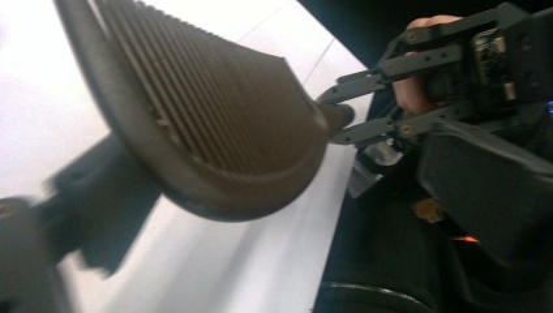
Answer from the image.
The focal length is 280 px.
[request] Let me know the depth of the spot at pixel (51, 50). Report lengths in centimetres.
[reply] About 20 cm.
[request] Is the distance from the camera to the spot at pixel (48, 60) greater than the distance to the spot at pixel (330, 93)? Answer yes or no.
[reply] Yes.
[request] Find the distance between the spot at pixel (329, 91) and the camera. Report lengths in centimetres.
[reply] About 16 cm.
